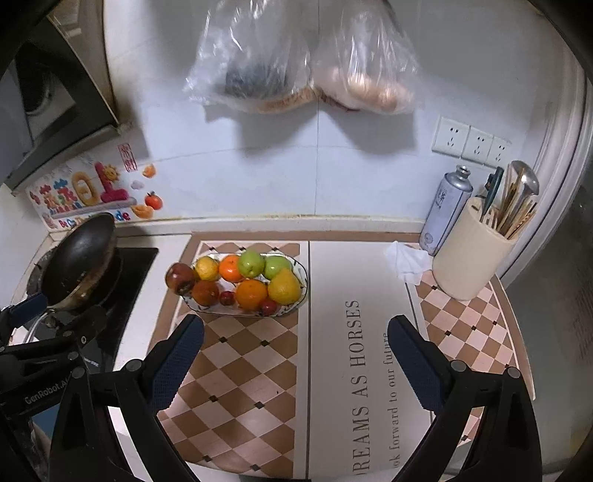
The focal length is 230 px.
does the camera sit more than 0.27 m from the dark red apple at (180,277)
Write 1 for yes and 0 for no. 1
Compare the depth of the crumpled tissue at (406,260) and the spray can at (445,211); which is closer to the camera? the spray can
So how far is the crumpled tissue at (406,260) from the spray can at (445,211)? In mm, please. approx. 155 mm
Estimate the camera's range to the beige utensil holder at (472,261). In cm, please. approx. 36.8 cm
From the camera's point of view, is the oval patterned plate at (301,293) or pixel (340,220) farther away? pixel (340,220)
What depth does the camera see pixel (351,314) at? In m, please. approx. 0.438 m
